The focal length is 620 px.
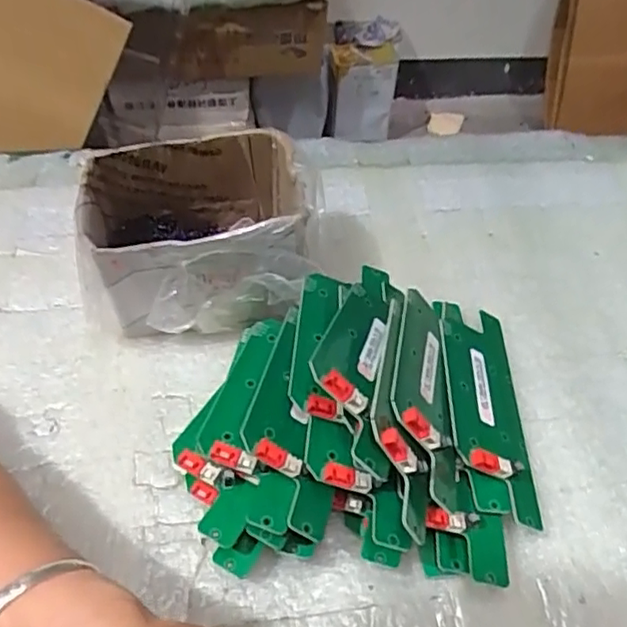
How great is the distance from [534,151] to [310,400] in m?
0.34

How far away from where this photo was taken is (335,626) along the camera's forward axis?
283 millimetres

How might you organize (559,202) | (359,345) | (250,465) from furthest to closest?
1. (559,202)
2. (359,345)
3. (250,465)

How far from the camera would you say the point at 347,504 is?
303 mm

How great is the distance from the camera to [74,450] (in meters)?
0.33

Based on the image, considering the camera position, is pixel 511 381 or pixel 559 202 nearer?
pixel 511 381

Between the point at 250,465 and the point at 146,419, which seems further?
the point at 146,419

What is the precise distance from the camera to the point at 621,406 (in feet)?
1.20

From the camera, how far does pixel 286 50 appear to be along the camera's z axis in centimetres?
149.3

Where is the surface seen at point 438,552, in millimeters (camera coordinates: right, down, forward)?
(61, 116, 300)

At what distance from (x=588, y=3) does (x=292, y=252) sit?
1.74m

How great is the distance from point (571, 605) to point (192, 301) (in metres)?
0.25

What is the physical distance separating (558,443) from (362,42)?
160.5 cm

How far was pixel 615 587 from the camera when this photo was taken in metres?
0.30

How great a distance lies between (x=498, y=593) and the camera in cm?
29.6

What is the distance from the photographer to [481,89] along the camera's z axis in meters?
2.01

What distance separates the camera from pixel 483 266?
16.87 inches

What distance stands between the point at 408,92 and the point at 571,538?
1865 millimetres

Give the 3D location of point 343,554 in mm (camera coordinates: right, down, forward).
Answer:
(15, 119, 303)

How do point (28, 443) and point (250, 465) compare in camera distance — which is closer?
point (250, 465)

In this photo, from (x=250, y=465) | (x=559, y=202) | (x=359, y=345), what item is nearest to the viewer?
(x=250, y=465)

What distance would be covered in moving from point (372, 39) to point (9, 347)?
1650 mm

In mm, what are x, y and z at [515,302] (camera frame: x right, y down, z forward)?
(135, -8, 411)
